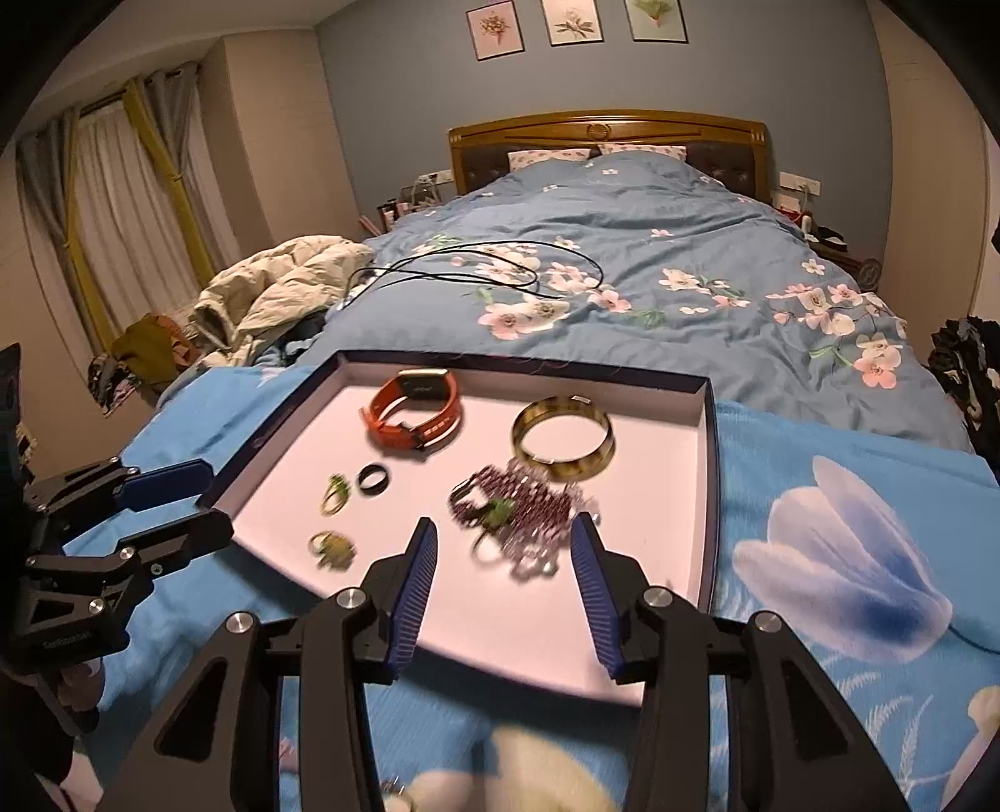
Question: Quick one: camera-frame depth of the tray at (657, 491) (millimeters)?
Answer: 196 millimeters

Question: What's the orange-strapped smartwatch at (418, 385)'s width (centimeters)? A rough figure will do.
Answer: 7 centimeters

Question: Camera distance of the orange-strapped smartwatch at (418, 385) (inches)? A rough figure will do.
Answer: 11 inches

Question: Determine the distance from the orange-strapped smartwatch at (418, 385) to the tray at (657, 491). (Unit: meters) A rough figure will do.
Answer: 0.18 meters

